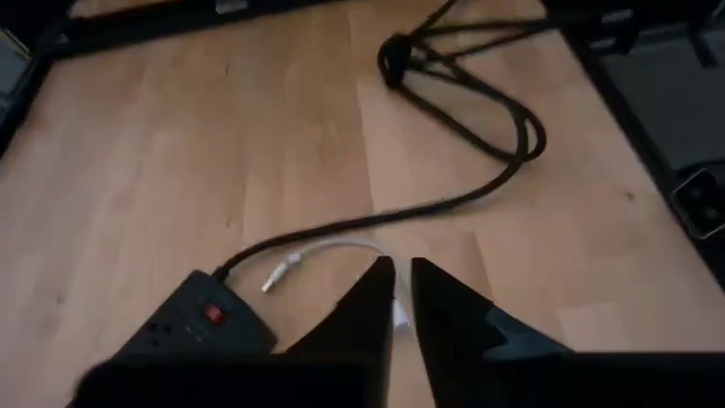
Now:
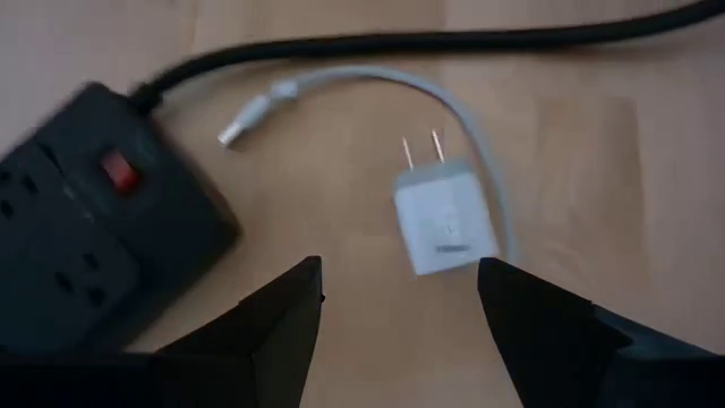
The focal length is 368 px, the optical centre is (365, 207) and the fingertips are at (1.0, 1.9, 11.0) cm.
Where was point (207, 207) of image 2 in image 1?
[260, 326]
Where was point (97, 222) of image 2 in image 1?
[204, 342]
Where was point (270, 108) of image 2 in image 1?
[287, 269]
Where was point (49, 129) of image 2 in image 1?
[174, 297]
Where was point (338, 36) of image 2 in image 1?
[317, 227]
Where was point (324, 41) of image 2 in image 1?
[310, 230]
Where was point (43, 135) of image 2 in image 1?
[171, 300]
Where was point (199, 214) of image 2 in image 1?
[257, 331]
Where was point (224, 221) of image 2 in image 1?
[270, 334]
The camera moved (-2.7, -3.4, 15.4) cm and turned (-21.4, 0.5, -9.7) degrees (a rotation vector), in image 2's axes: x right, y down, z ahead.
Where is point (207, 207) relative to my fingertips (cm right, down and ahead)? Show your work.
Match in image 1: (260, 326)
Lens distortion: small
Without the rotation = (260, 326) rotated by (21.4, -0.5, 9.7) degrees = (254, 167)
Shift in x = 254 - 207 = 47 px
Pixels from centre = 254 - 365 = -111 px
Depth = (focal length * move right - pixels from centre * move ahead) / shift = (368 * (-2.7) - (-111) * 15.4) / 47 = (-993.6 - (-1709.4)) / 47 = 715.8 / 47 = 15.2 cm
Right of the camera = (x - centre x) * depth / focal length = (207 - 365) * 15.2 / 368 = -6.5 cm
Down from the camera = (y - centre y) * depth / focal length = (207 - 207) * 15.2 / 368 = 0.0 cm
Offset = (right, down, depth) - fingertips = (-6.5, 0.0, 15.2) - (1.0, 1.9, 11.0) = (-7.5, -1.9, 4.2) cm
Between the fingers? no
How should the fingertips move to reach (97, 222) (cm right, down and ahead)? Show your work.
Match in image 1: (204, 342)
Lens distortion: small
Without the rotation = (204, 342) rotated by (21.4, -0.5, 9.7) degrees = (200, 172)
Shift in x = 200 - 97 = 103 px
Pixels from centre = 200 - 365 = -165 px
Depth = (focal length * move right - pixels from centre * move ahead) / shift = (368 * (-2.7) - (-165) * 15.4) / 103 = (-993.6 - (-2541)) / 103 = 1547.4 / 103 = 15.0 cm
Right of the camera = (x - centre x) * depth / focal length = (97 - 365) * 15.0 / 368 = -10.9 cm
Down from the camera = (y - centre y) * depth / focal length = (222 - 207) * 15.0 / 368 = 0.6 cm
Offset = (right, down, depth) - fingertips = (-10.9, 0.6, 15.0) - (1.0, 1.9, 11.0) = (-11.9, -1.3, 4.0) cm
Between the fingers? no
